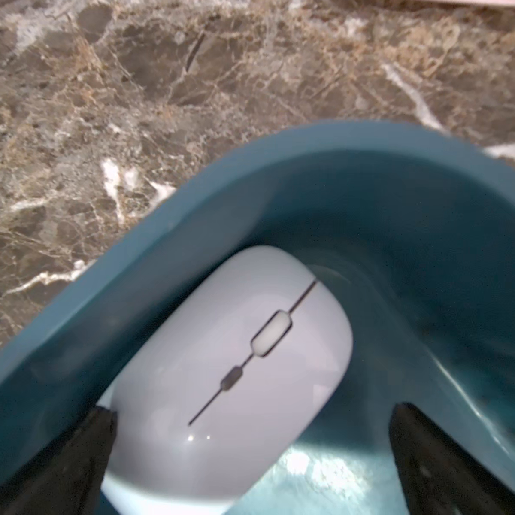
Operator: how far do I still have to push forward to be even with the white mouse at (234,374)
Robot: About 0.006 m along the axis.
